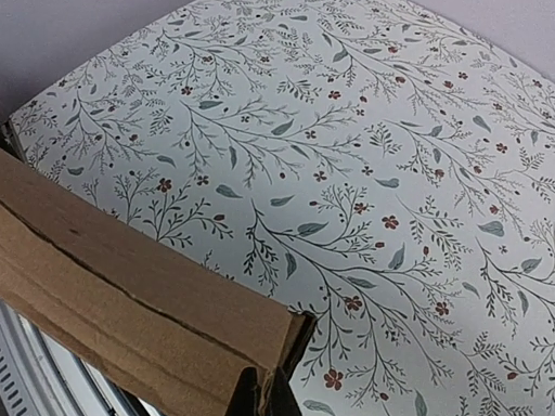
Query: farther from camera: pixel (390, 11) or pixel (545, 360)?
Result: Pixel (390, 11) is further away.
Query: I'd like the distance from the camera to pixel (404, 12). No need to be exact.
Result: I'd estimate 59cm.
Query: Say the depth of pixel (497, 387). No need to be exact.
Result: Pixel (497, 387) sits about 28cm away.
